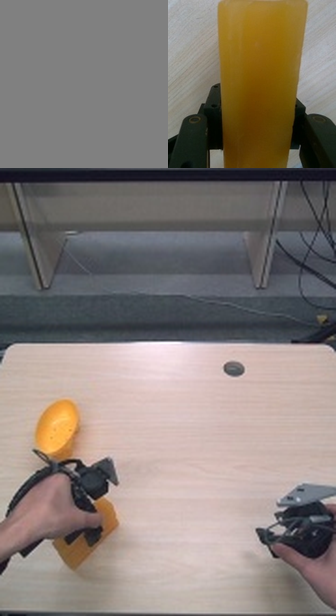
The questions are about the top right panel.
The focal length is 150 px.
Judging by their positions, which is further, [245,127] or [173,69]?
[173,69]

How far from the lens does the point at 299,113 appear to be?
0.267 feet

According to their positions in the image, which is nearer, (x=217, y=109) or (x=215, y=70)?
(x=217, y=109)

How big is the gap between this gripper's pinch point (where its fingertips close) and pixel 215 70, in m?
0.03

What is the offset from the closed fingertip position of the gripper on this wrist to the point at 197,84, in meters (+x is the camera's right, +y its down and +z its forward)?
(-0.042, -0.007, 0.008)

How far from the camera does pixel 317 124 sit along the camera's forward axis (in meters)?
0.07

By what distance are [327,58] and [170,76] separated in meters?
0.13

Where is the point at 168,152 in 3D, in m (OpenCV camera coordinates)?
(-0.037, 0.030, 0.062)

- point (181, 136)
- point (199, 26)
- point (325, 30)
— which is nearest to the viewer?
point (181, 136)

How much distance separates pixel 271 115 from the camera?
0.06 m

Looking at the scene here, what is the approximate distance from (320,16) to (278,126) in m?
0.10

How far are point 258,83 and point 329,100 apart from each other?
118 mm

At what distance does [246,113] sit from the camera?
0.06m

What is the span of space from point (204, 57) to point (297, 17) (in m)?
0.08

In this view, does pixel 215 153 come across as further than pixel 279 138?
Yes

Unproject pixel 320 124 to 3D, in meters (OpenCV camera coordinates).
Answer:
(0.030, 0.018, 0.072)

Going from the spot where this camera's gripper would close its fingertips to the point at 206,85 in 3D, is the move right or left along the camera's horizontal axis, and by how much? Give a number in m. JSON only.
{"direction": "left", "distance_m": 0.035}

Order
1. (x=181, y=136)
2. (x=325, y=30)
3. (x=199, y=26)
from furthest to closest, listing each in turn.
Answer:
(x=325, y=30) → (x=199, y=26) → (x=181, y=136)

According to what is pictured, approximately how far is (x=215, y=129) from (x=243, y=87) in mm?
34

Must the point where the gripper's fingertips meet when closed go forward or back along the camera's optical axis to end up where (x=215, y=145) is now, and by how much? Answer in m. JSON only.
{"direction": "back", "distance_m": 0.034}

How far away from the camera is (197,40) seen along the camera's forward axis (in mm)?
112

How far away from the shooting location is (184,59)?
114mm

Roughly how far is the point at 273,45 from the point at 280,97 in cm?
2.1

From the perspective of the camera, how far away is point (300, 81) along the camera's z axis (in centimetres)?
14.0

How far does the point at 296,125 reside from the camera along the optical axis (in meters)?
0.08

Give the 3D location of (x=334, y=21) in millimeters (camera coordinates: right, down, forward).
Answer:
(66, -50, 128)

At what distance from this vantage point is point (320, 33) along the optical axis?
0.13 metres
